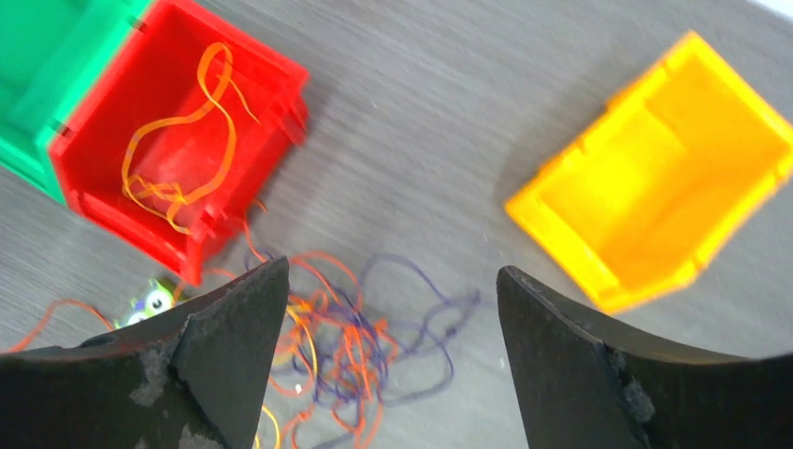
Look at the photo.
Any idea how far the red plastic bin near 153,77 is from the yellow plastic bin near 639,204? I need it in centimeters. 41.6
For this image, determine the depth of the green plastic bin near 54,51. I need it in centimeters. 35.2
